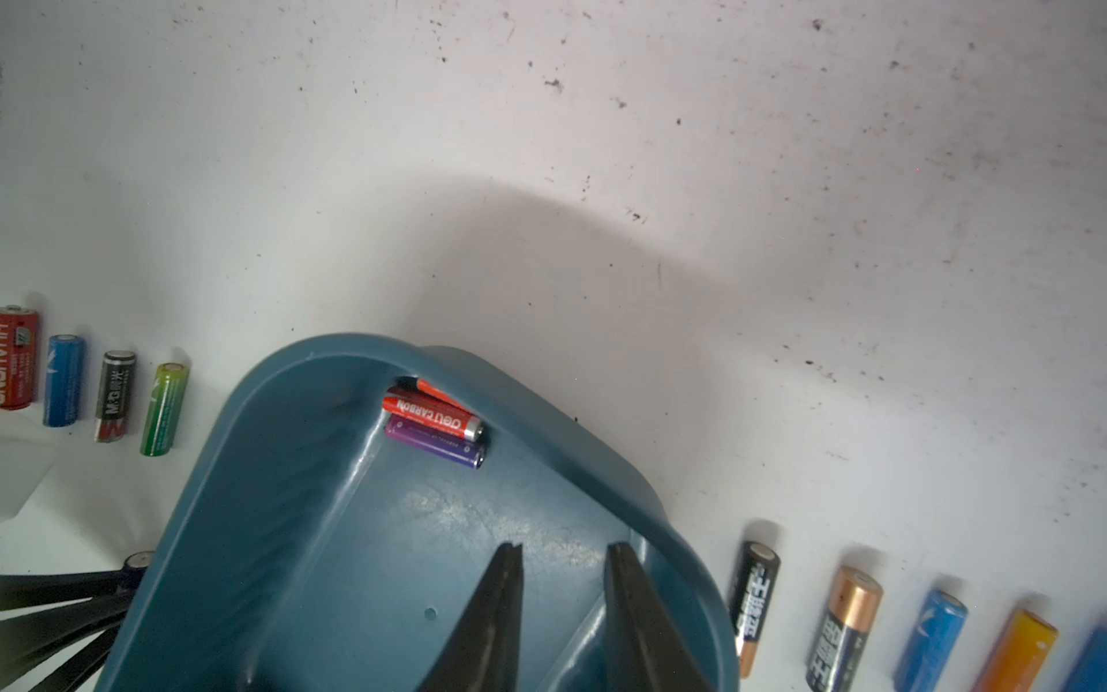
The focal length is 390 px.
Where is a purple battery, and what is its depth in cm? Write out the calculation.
Pixel: (405, 431)
Endpoints: (386, 423), (484, 459)
Size in the image = sqrt((484 - 386)**2 + (459 - 423)**2) = 104 px
Actual size ~ 4.4 cm
Depth = focal length * actual size / size in the image = 390 * 4.4 / 104 = 16.5 cm
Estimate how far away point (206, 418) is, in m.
0.185
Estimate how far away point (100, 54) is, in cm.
17.2
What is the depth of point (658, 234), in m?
0.153
